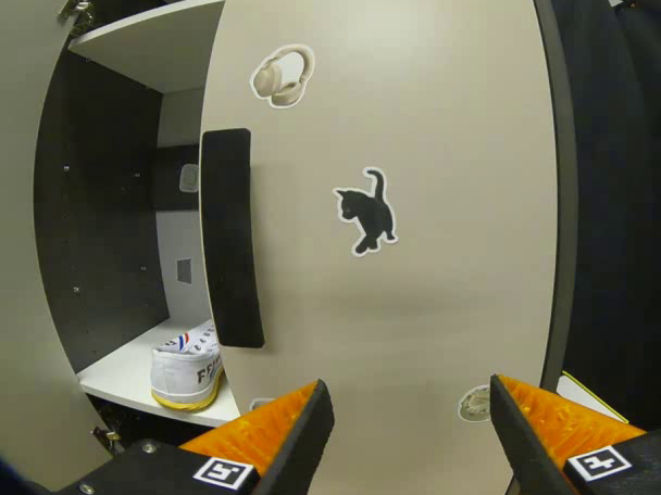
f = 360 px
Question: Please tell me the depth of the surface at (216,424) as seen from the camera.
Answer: approximately 27.8cm

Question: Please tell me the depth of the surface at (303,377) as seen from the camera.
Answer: approximately 24.3cm

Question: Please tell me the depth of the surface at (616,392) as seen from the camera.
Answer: approximately 70.9cm

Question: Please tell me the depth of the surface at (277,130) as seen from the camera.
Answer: approximately 21.5cm

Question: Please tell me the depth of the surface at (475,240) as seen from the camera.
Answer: approximately 21.5cm

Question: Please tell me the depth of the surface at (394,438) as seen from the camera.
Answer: approximately 24.8cm

